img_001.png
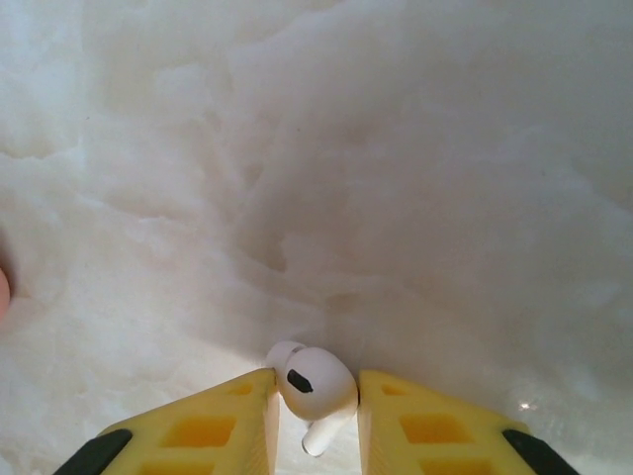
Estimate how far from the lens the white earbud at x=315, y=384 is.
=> 0.083 meters
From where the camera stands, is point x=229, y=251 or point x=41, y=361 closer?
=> Point x=229, y=251
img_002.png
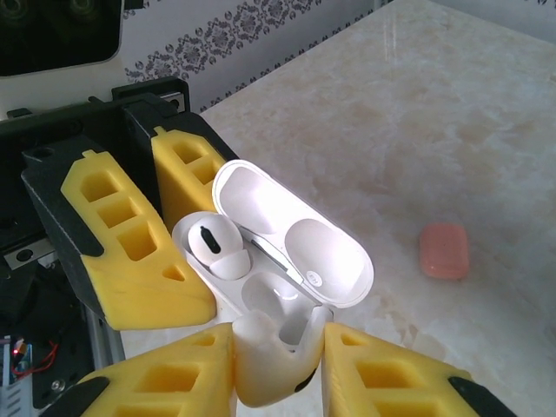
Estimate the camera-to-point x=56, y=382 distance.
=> 0.385 meters
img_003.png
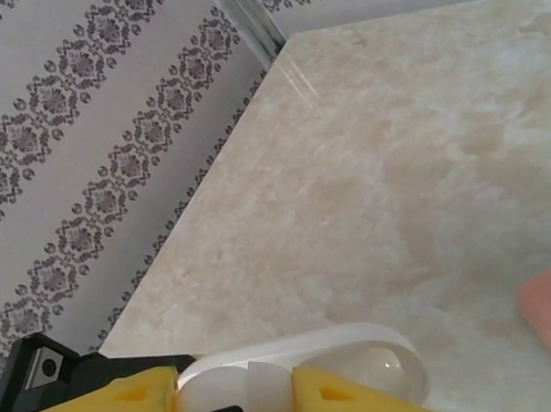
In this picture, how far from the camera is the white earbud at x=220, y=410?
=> 0.085 meters
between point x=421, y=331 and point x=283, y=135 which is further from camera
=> Point x=283, y=135
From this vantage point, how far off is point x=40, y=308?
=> 0.611 meters
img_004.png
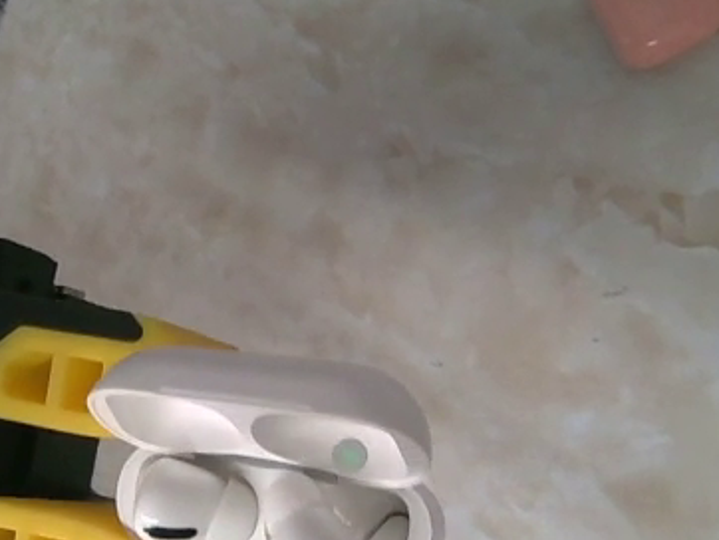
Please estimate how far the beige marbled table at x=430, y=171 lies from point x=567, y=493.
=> 0.163 meters
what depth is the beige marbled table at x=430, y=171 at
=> 0.394 meters
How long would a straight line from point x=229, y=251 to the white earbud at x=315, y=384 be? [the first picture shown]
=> 0.036 meters
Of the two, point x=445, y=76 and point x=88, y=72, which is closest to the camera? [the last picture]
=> Point x=445, y=76
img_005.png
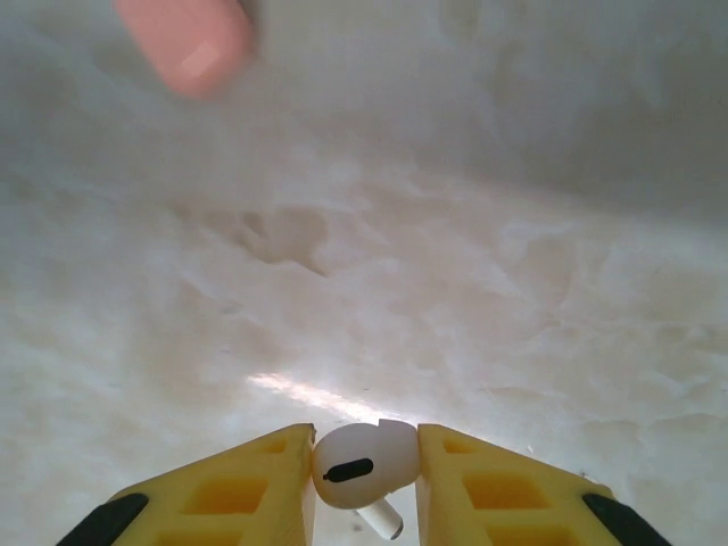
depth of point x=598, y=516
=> 0.058 meters
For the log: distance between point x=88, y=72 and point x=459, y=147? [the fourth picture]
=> 0.282 meters
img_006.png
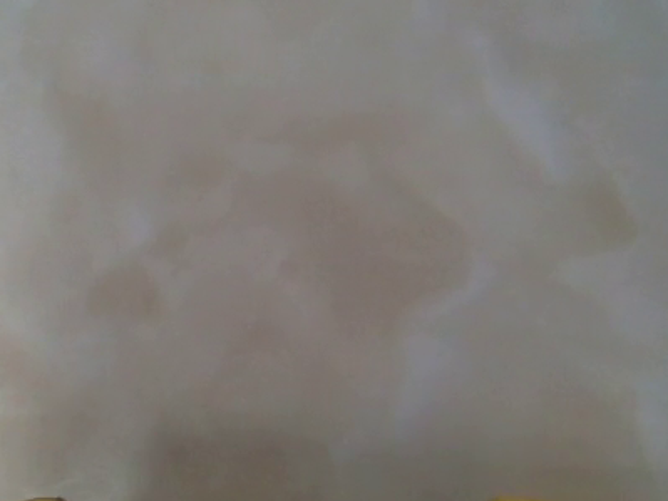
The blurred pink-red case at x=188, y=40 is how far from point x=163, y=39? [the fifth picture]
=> 0.011 meters
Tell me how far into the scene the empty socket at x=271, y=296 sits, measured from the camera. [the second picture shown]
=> 0.102 meters
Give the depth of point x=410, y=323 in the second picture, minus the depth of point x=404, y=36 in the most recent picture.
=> 0.212 meters
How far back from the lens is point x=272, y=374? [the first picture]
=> 0.086 meters
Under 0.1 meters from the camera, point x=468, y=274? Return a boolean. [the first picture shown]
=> True
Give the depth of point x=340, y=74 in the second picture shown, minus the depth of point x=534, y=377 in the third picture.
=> 0.238 meters
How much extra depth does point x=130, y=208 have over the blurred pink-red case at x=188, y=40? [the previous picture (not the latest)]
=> 0.042 meters
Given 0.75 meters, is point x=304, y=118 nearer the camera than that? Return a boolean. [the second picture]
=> True
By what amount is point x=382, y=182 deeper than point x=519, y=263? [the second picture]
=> 0.098 meters
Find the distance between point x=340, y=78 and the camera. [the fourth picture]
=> 0.428 meters
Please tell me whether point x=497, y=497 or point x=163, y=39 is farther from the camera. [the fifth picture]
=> Point x=163, y=39
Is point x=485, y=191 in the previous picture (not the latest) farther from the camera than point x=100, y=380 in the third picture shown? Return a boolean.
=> True
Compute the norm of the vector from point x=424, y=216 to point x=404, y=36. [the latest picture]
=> 0.032 meters
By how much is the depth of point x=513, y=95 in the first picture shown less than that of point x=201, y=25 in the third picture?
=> 0.673 meters
